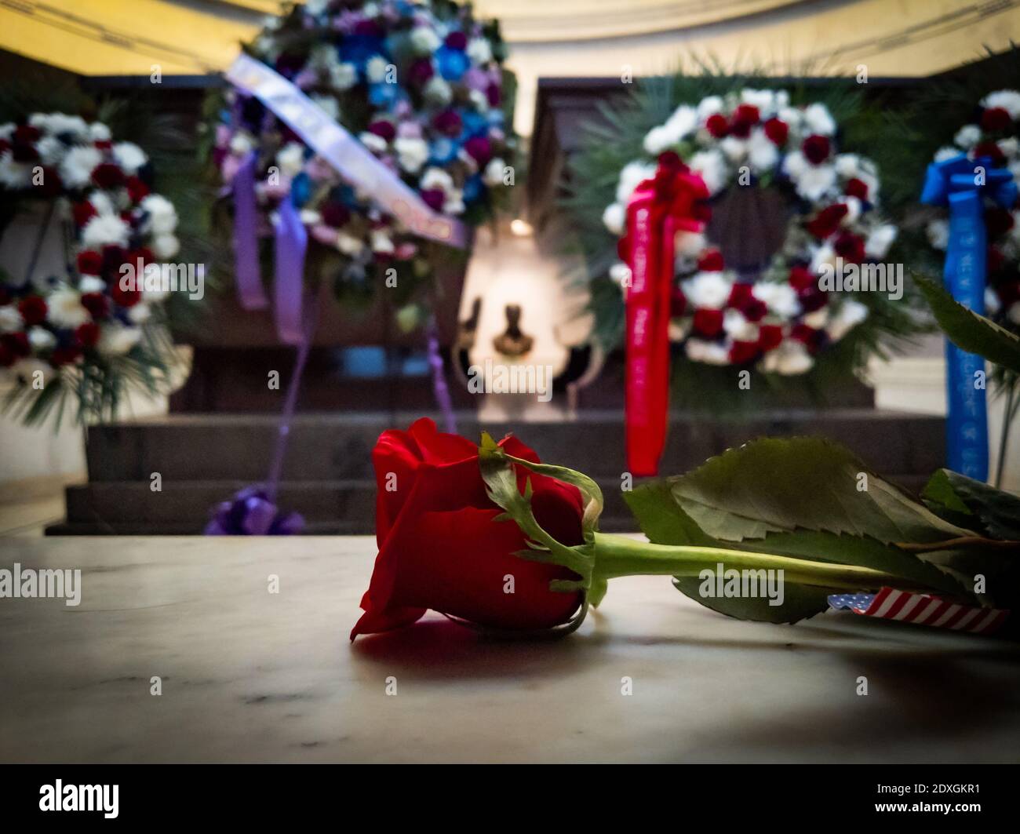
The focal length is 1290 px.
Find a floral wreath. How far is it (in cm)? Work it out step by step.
Position in the image: (806, 250)
Endpoints: (748, 89), (779, 372)
Size in the image = √((779 − 748)² + (372 − 89)²) = 285 px
True size ≈ 58.2 cm
Depth = focal length × true size ÷ size in the image = 1290 × 58.2 ÷ 285 = 263.4 cm
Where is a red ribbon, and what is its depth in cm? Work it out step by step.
Position in the image: (653, 300)
Endpoints: (638, 474), (668, 153)
Size in the image = √((668 − 638)² + (474 − 153)²) = 322 px
True size ≈ 62.8 cm
Depth = focal length × true size ÷ size in the image = 1290 × 62.8 ÷ 322 = 251.6 cm
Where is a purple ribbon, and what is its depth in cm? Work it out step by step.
Position in the image: (245, 238)
Endpoints: (248, 155), (250, 308)
Size in the image = √((250 − 248)² + (308 − 155)²) = 153 px
True size ≈ 32.5 cm
Depth = focal length × true size ÷ size in the image = 1290 × 32.5 ÷ 153 = 274.0 cm
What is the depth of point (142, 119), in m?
2.924
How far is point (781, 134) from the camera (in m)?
2.588
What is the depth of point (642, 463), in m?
2.505
